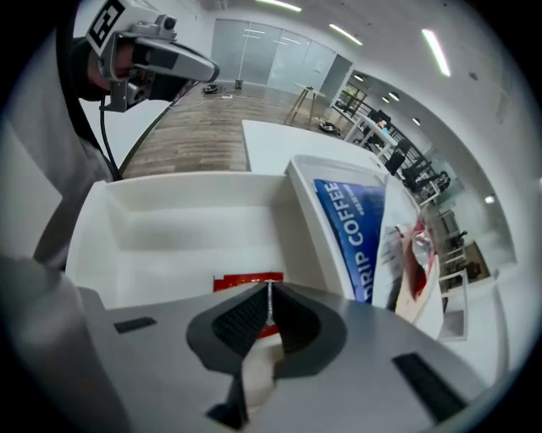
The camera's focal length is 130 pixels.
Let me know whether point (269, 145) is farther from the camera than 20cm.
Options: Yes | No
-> Yes
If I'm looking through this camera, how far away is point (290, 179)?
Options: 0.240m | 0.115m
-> 0.115m
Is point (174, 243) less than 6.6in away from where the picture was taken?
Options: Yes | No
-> Yes
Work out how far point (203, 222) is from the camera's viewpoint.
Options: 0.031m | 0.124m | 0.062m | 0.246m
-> 0.124m
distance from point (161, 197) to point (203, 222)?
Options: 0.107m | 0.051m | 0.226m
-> 0.051m
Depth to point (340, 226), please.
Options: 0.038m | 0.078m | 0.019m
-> 0.078m
